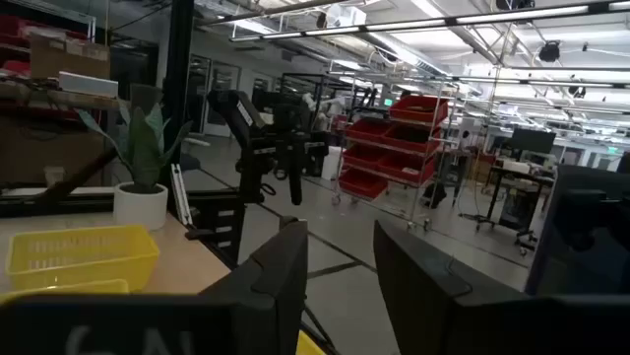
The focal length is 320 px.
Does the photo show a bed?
no
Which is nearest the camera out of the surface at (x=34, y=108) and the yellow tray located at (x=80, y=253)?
the yellow tray located at (x=80, y=253)
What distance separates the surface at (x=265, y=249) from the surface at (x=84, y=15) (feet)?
16.2 ft
